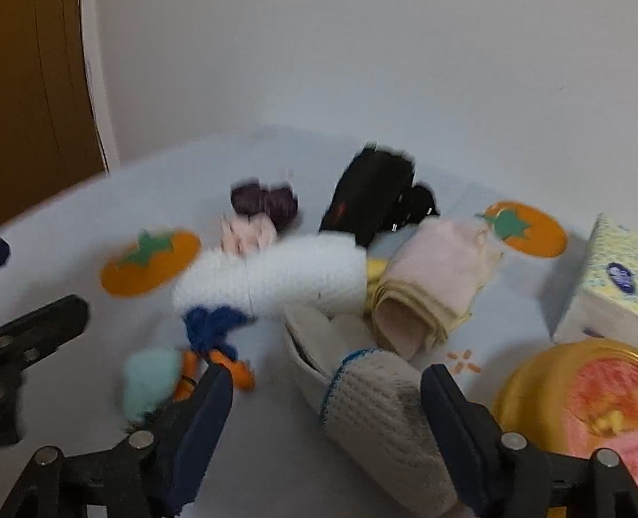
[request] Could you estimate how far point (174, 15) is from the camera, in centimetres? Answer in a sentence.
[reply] The distance between the lens and point (174, 15) is 60.7 cm.
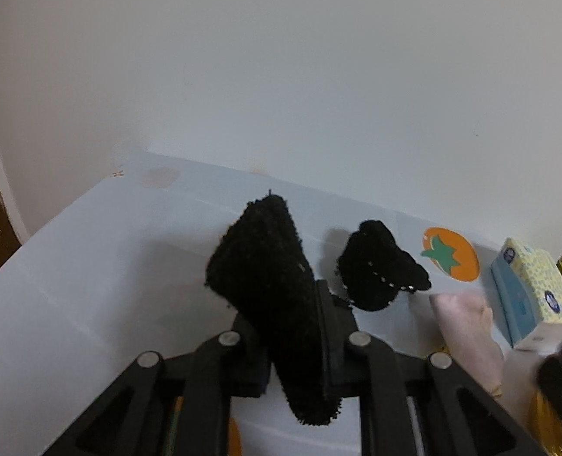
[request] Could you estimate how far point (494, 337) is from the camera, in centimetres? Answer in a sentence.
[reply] The distance between the lens and point (494, 337) is 18.1 cm.
